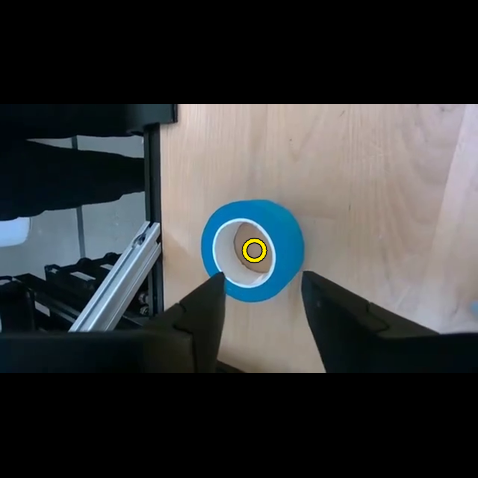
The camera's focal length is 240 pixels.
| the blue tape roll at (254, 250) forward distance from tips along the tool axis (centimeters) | 5.9 |
